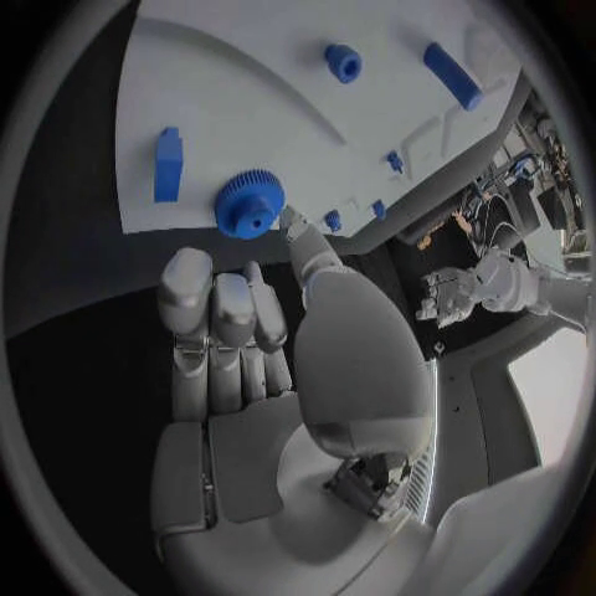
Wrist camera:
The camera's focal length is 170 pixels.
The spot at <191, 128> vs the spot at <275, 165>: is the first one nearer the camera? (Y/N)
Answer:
Y
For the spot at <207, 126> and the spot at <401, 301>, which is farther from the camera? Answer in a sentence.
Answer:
The spot at <401, 301> is further away.
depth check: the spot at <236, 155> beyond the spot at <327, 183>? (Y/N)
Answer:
N
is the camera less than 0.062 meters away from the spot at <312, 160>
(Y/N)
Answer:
N
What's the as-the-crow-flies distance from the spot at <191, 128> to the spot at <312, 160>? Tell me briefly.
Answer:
roughly 0.096 meters
